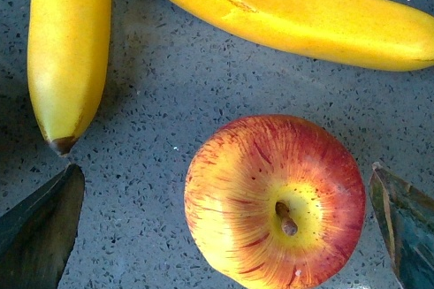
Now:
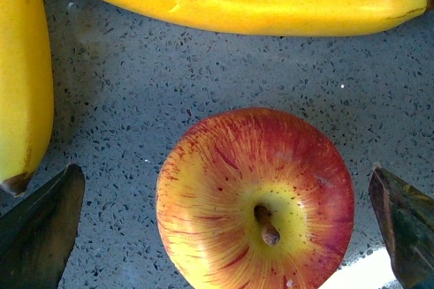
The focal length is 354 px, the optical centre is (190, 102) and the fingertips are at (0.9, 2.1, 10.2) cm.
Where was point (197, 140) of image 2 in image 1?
[237, 133]
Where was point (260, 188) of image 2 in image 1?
[286, 185]
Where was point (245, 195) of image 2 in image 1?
[273, 187]
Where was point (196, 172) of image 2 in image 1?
[234, 160]
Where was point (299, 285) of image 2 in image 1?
[306, 276]
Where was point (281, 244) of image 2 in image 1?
[296, 237]
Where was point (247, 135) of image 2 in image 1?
[283, 136]
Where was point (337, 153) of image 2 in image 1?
[357, 167]
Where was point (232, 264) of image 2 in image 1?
[253, 245]
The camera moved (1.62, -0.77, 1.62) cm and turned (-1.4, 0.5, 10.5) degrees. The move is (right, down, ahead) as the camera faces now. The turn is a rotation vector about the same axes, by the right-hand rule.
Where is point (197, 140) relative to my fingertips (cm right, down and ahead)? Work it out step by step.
In image 1: (237, 133)
Lens distortion: small
Without the rotation = (237, 133) rotated by (1.4, -0.5, -10.5) degrees = (238, 116)
Shift in x = 238 − 197 = 41 px
Pixels from centre = 238 − 190 = 48 px
Depth = (focal length × move right − pixels from centre × move ahead) ÷ shift = (354 × 1.62 − 48 × 1.62) ÷ 41 = (573.48 − 77.76) ÷ 41 = 495.72 ÷ 41 = 12.1 cm
Right of the camera = (x − centre x) × depth ÷ focal length = (197 − 190) × 12.1 ÷ 354 = 0.2 cm
Down from the camera = (y − centre y) × depth ÷ focal length = (140 − 102) × 12.1 ÷ 354 = 1.3 cm
From the fingertips = (right, down, depth) − fingertips = (0.2, 1.3, 12.1) − (0.9, 2.1, 10.2) = (-0.7, -0.8, 1.9) cm
Is that point where the fingertips would close? no
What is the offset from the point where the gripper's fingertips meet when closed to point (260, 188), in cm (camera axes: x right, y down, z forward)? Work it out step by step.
In image 1: (286, 185)
Lens distortion: small
Without the rotation = (286, 185) rotated by (1.4, -0.5, -10.5) degrees = (295, 157)
Shift in x = 295 − 260 = 35 px
Pixels from centre = 295 − 190 = 105 px
Depth = (focal length × move right − pixels from centre × move ahead) ÷ shift = (354 × 1.62 − 105 × 1.62) ÷ 35 = (573.48 − 170.1) ÷ 35 = 403.38 ÷ 35 = 11.5 cm
Right of the camera = (x − centre x) × depth ÷ focal length = (260 − 190) × 11.5 ÷ 354 = 2.3 cm
Down from the camera = (y − centre y) × depth ÷ focal length = (188 − 102) × 11.5 ÷ 354 = 2.8 cm
From the fingertips = (right, down, depth) − fingertips = (2.3, 2.8, 11.5) − (0.9, 2.1, 10.2) = (1.4, 0.7, 1.3) cm
Is that point where the fingertips would close? maybe
